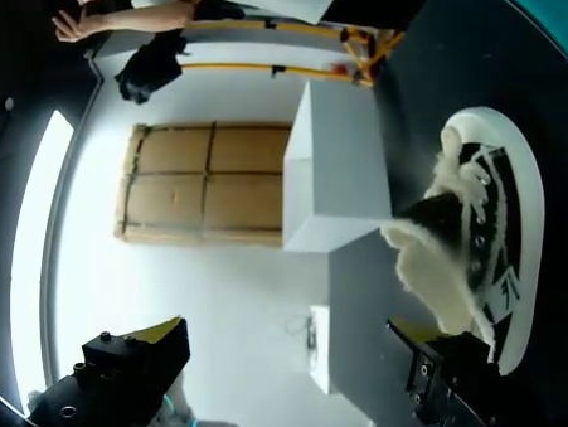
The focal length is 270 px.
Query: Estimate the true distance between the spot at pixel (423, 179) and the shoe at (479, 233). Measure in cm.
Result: 21.1 centimeters
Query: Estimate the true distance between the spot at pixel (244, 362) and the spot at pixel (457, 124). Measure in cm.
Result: 161.0 centimeters
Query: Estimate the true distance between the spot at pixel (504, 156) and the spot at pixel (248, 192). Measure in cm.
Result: 145.6 centimeters
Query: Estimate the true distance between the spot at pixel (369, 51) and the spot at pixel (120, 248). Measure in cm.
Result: 234.1 centimeters
